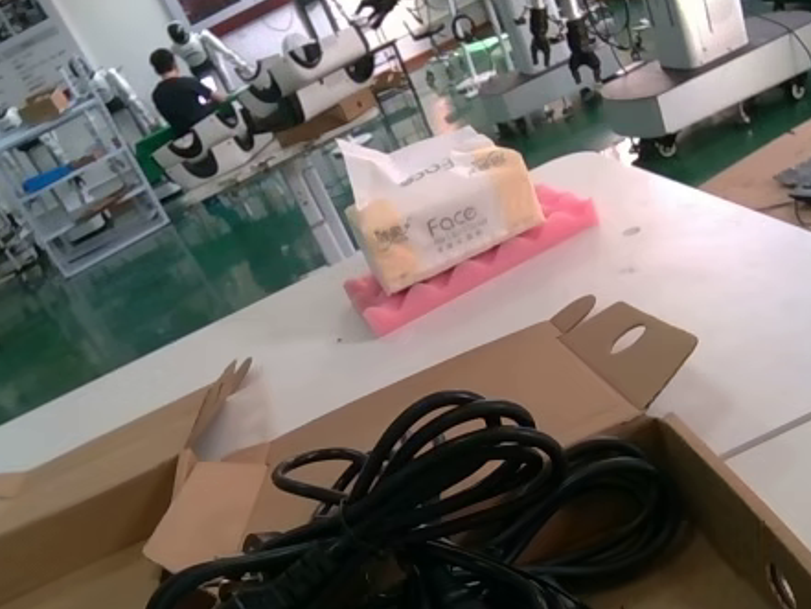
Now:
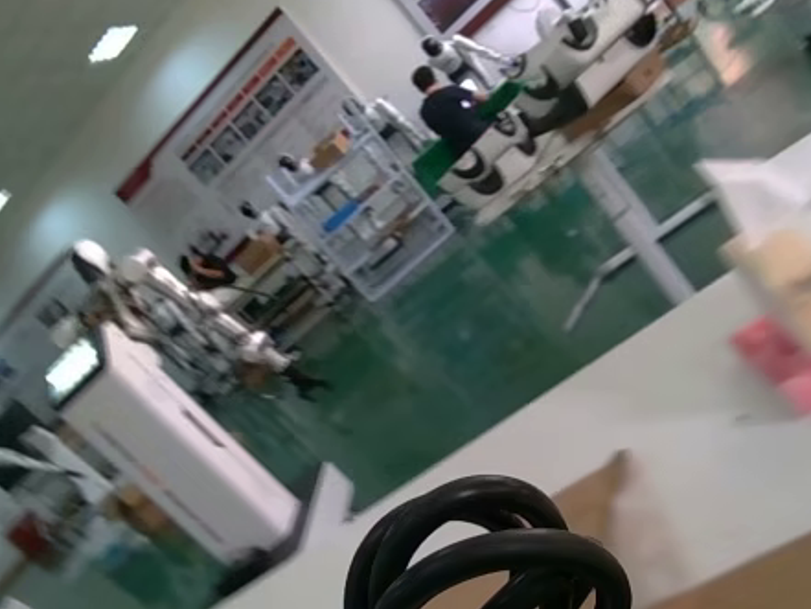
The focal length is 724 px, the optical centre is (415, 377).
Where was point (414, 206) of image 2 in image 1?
[131, 188]
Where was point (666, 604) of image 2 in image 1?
[249, 451]
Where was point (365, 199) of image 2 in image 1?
[76, 168]
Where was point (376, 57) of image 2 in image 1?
[116, 26]
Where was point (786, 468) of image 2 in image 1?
[356, 368]
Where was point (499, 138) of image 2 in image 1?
[219, 127]
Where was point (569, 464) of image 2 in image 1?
[207, 375]
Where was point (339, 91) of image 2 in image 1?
[67, 47]
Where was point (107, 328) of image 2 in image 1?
out of view
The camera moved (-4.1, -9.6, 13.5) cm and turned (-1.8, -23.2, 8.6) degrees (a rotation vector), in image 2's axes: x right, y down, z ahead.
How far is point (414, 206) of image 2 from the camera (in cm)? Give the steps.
Match in image 1: (131, 188)
Lens distortion: small
Without the rotation = (131, 188) rotated by (1.8, 23.2, -8.6) degrees = (411, 199)
Parallax in y = 199 - 206 = -7 px, too small to triangulate
Estimated depth: about 627.6 cm
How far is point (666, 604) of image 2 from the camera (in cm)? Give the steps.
Match in image 1: (249, 451)
Lens distortion: small
Without the rotation = (249, 451) rotated by (1.8, 23.2, -8.6) degrees = (557, 429)
Parallax in y = 429 - 604 = -175 px
Pixels from centre = 429 - 377 = 52 px
Depth = (focal length * move down - pixels from centre * move ahead) / parallax = (724 * (-9.6) - 52 * 13.5) / (-175) = (-6950.4 - 702) / (-175) = -7652.4 / (-175) = 43.7 cm
